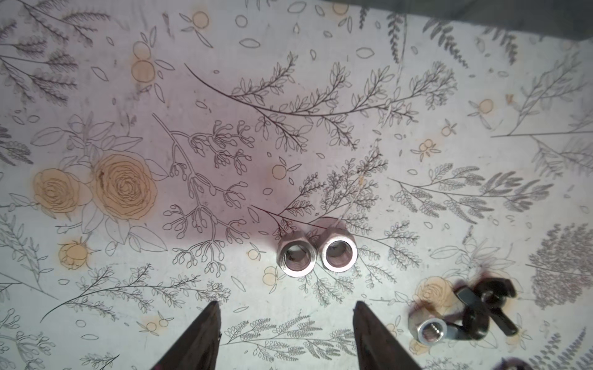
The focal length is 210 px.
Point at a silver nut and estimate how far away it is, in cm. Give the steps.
Position in the image: (297, 253)
Opposite edges: (282, 237), (308, 273)
Size in the image = sqrt((308 - 282)^2 + (273 - 237)^2) = 44 px
True size: about 2.6 cm
Depth = focal length * true size / size in the image = 210 * 2.6 / 44 = 12.4 cm
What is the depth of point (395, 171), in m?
0.14
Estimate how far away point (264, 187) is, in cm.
13.3
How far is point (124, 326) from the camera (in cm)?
14.6
